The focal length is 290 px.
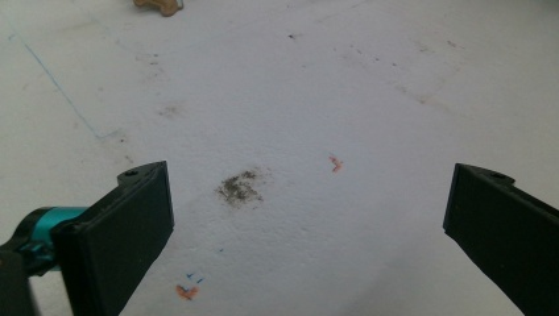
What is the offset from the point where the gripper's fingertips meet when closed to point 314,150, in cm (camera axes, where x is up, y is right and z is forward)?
(1.2, 1.1, 5.9)

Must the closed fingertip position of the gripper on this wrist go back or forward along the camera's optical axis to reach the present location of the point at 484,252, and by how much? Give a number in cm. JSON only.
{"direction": "back", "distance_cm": 3.2}

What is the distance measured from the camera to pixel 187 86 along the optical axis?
201mm

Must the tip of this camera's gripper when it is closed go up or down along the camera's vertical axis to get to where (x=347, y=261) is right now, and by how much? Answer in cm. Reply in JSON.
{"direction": "down", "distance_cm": 4.0}

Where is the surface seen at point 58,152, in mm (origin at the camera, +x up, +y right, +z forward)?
(3, -124, 159)

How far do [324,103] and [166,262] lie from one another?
138 mm

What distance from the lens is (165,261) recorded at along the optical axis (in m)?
0.13

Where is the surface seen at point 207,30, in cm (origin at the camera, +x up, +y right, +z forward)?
(11.1, -6.3, 24.8)

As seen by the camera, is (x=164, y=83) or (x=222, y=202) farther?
(x=164, y=83)

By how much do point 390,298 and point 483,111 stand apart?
0.16m

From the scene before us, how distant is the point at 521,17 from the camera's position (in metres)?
0.31

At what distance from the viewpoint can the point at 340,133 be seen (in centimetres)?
18.2

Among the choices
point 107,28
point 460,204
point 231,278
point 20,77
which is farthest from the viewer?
point 107,28

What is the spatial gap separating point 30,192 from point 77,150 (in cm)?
3.0

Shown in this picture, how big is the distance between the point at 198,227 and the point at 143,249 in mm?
64

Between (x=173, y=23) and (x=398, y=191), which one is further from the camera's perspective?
(x=173, y=23)

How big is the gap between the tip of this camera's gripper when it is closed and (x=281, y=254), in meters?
0.04

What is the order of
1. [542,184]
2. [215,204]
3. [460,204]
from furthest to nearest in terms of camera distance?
[542,184]
[215,204]
[460,204]

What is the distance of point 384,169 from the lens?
0.17 meters

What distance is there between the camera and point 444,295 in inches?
4.94

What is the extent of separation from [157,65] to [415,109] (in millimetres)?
192

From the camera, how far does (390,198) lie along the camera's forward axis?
155 mm

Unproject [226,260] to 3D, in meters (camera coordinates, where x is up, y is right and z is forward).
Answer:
(-0.046, -0.024, 0.129)

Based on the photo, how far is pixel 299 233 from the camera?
0.14 meters

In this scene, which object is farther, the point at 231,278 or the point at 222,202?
the point at 222,202

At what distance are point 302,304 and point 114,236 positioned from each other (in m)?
0.09

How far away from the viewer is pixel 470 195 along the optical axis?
0.09m
